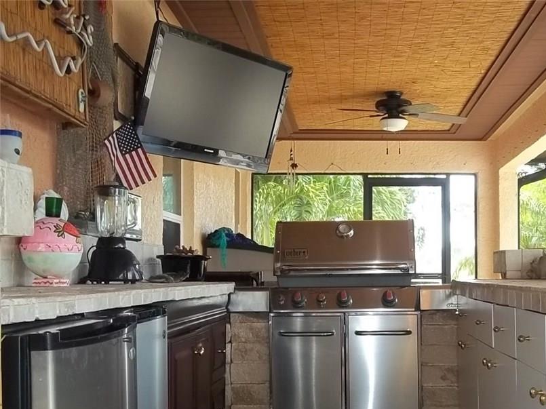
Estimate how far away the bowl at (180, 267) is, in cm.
365.0
